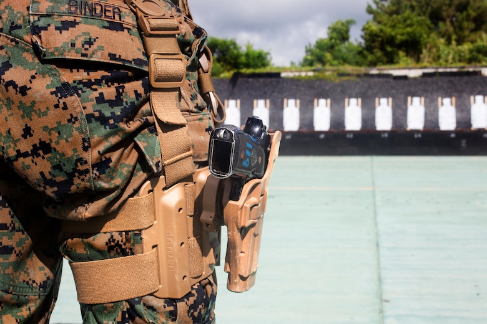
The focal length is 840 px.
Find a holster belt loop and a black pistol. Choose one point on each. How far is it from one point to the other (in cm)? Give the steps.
Holster belt loop: at (116, 278), depth ≈ 104.5 cm
Black pistol: at (240, 153), depth ≈ 103.5 cm
Gap in the image plane ≈ 21.8 cm
Depth gap = 104.5 - 103.5 = 1.0 cm
Distance = √(gap in the image plane² + depth gap²) = √(21.8² + 1.0²) = 21.8 cm
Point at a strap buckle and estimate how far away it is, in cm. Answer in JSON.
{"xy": [167, 70], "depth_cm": 103.0}
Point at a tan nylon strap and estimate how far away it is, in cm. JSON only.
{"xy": [168, 100], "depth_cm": 104.7}
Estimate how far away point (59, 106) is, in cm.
98.1
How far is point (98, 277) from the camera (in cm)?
104.5
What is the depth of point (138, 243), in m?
1.055
